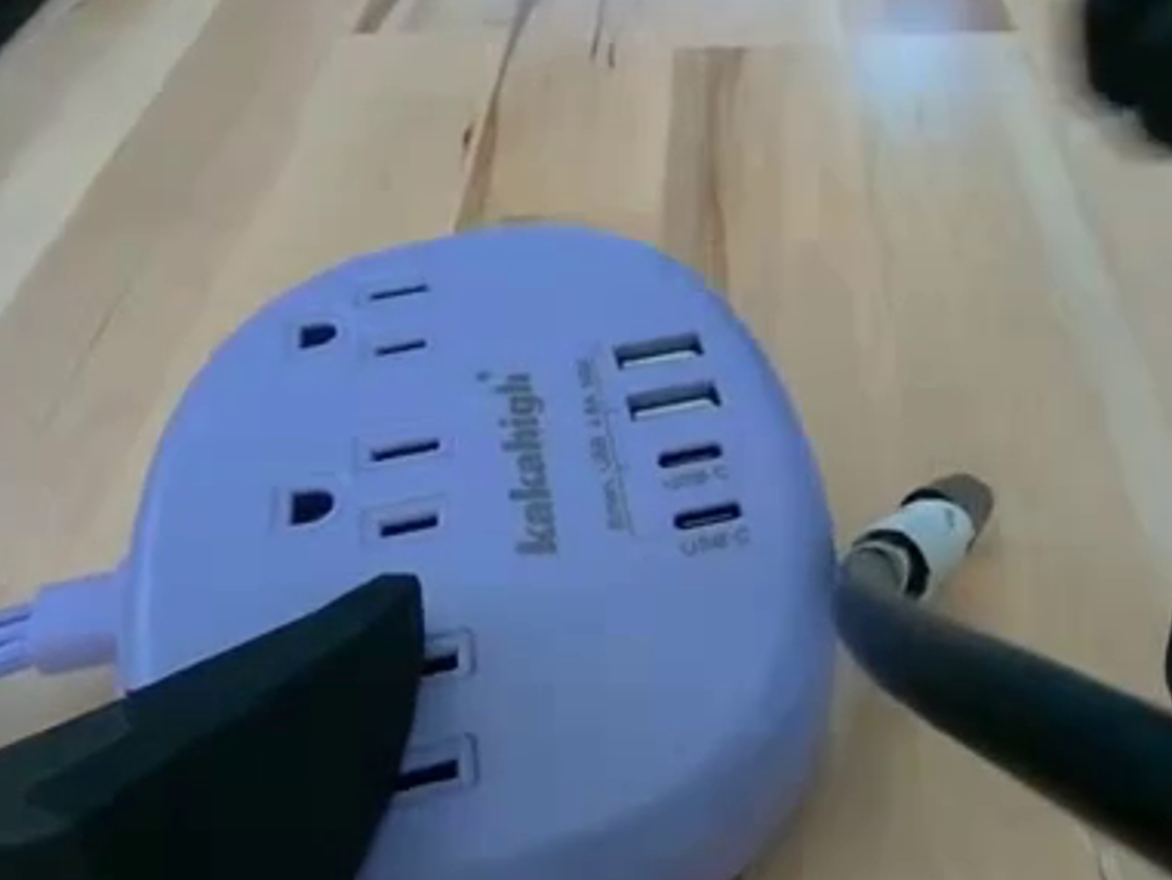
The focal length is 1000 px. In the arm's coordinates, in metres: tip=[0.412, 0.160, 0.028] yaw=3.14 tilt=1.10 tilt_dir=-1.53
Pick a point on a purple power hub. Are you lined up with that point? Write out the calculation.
Purple power hub: pixel (527, 620)
Where the gripper would land if lowered vertically: (806, 664)
Error right in the picture ≈ -0.032 m
Error up in the picture ≈ 0.005 m
Picture right, in the arm's axes = (cos(yaw), sin(yaw)) = (cos(3.14), sin(3.14)) = (-1.000, 0.002)
Picture up, in the arm's axes = (-sin(yaw), cos(yaw)) = (-0.002, -1.000)
Move = error right × picture right + error up × picture up = -0.032 × (-1.000, 0.002) + 0.005 × (-0.002, -1.000) = (0.032, -0.005) m
New position = tip + move = (0.412, 0.160) + (0.032, -0.005) = (0.444, 0.155) m
Length of the move = √(0.032² + (-0.005)²) = 0.032 m
Lined up (within 0.02 m)? 0.032 ≥ 0.02, so no
